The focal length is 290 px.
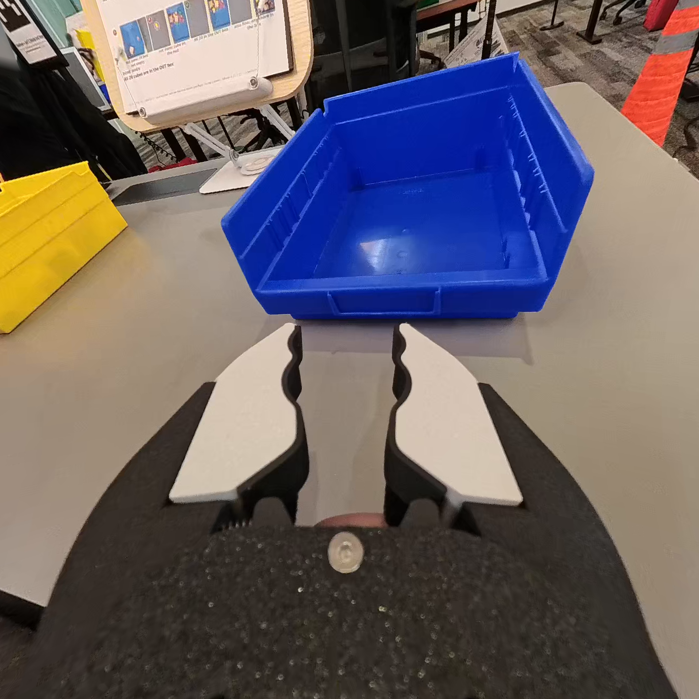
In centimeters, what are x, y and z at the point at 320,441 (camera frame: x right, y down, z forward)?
(-1.9, 6.1, 19.5)

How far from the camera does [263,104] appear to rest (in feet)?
1.36

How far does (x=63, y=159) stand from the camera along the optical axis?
3.737 feet

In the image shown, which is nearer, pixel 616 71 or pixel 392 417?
pixel 392 417

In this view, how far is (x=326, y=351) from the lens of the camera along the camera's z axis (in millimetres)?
243

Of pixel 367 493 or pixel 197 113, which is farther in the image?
pixel 197 113

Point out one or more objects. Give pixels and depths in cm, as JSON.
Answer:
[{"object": "empty blue box", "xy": [384, 299], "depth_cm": 20.7}]

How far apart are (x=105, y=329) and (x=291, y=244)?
0.25 meters

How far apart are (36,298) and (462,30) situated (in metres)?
2.59

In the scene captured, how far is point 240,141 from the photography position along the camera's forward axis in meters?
3.43

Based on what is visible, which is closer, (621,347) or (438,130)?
(621,347)

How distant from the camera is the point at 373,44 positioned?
1.30 meters

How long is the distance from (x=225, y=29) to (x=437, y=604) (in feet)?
1.95

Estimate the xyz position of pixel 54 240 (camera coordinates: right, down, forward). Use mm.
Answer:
(-430, -160, 428)

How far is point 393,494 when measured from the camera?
6.46 inches

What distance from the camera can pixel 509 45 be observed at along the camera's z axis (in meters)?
3.42

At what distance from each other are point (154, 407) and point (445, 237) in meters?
0.32

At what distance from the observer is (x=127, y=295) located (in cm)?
37.9
